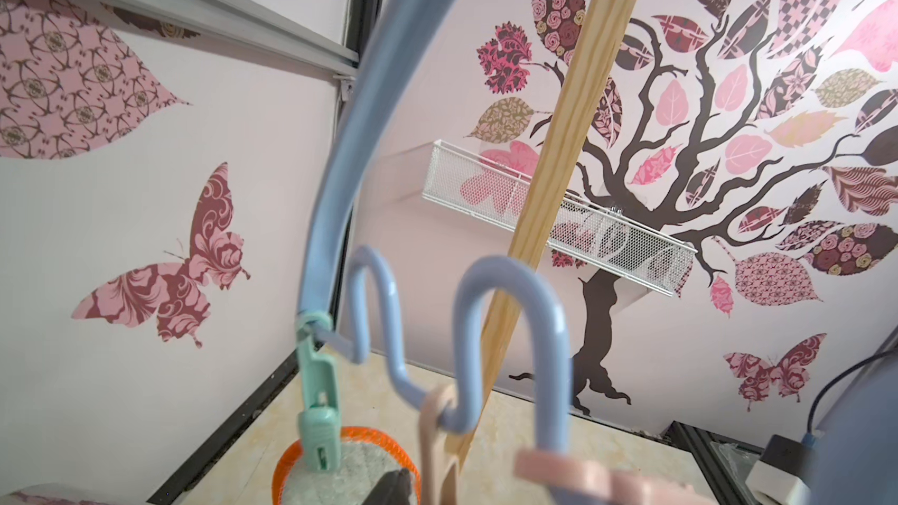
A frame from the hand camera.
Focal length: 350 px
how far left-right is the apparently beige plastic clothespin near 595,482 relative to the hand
2.0 cm right

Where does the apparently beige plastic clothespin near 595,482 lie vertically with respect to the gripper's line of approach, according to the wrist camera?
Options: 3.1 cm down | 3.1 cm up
3.1 cm up

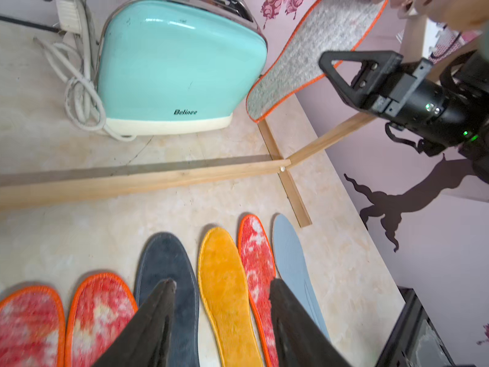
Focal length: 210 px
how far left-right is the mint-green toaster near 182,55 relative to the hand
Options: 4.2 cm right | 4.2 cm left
4.2 cm left

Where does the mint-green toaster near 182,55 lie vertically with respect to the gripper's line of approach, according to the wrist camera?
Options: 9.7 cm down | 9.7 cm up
9.7 cm up

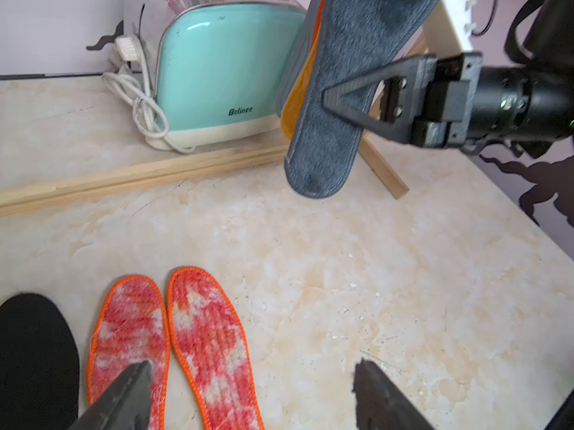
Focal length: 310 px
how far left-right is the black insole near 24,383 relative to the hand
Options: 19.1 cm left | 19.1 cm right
19.1 cm left

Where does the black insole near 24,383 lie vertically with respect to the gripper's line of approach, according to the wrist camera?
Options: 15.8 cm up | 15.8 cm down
15.8 cm down

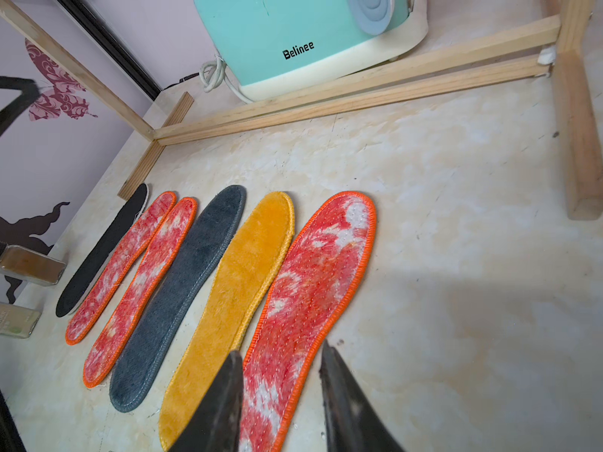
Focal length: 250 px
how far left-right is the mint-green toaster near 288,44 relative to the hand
0.7 cm right

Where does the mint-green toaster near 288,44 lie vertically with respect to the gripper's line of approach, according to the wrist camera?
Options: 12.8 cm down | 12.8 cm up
12.8 cm up

